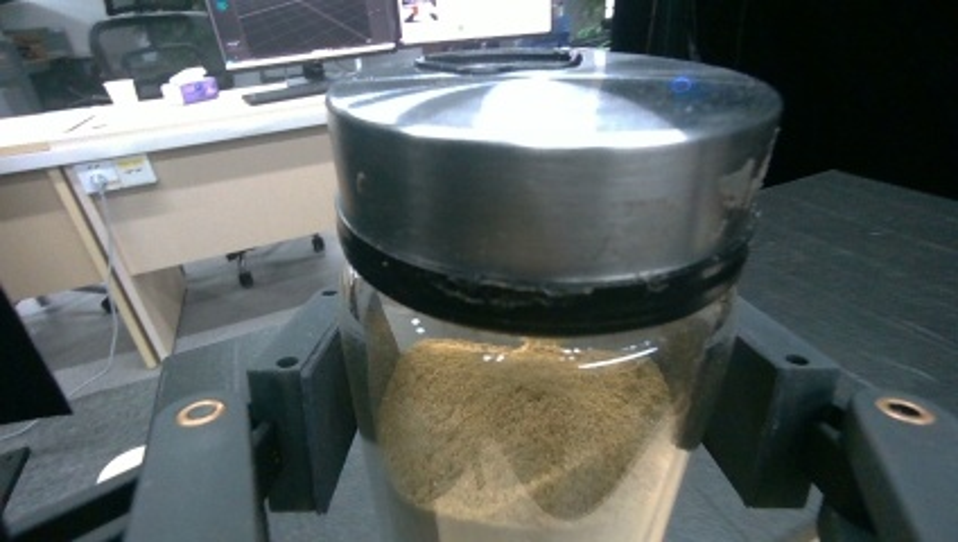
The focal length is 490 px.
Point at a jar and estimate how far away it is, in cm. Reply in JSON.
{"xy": [550, 175], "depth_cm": 5.0}
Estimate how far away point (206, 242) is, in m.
1.529
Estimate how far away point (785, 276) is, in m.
0.294
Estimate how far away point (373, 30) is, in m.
1.919
